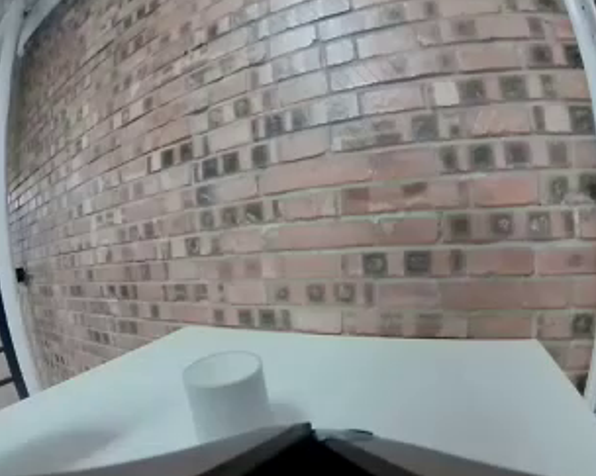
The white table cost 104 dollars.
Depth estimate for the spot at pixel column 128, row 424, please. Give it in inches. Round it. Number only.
12

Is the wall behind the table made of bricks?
Yes, the wall behind the table is brick.

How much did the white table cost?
The white table cost 104 dollars.

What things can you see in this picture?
A brick wall, a white table, a white cup and dark gripper tips.

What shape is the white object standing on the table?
It is roughly cylindrical with a round top.

